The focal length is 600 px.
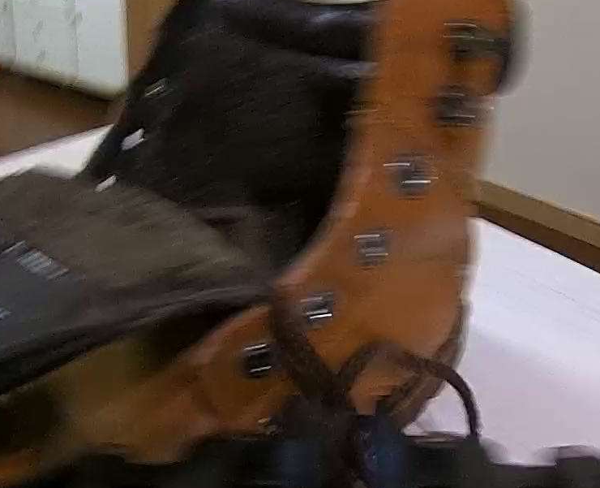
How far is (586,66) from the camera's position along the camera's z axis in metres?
1.41

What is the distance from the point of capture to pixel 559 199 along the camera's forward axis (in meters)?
1.61

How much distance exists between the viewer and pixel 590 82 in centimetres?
141.4

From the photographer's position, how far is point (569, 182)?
5.148 feet

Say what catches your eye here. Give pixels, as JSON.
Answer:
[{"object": "lace", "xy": [326, 386]}]
